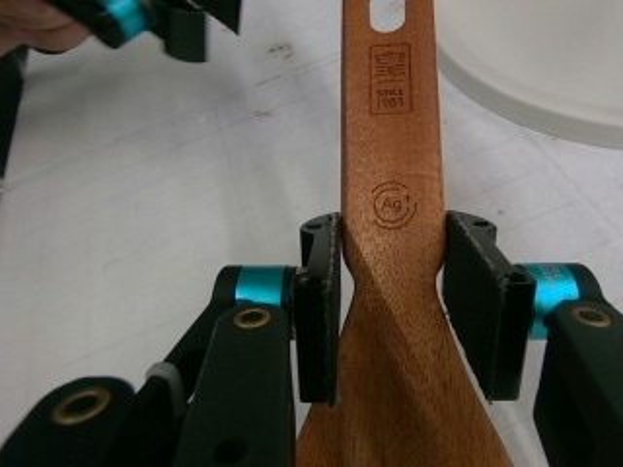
Measure how much further back point column 197, row 67 is relative to point column 135, row 337. Report lengths in centimetres. Just the number. 9.5
Distance of point column 197, row 67 relative to the wooden spatula near column 394, row 195 in centimetres? Just the number. 21.5
What's the camera's distance to the wooden spatula near column 394, row 195 in centimetres? Just the number. 8.8
I need to know which is nearer the camera, point column 335, row 127 or point column 546, row 197. point column 546, row 197
Depth reading at point column 273, row 203 in centimetres? Just the number. 18.6
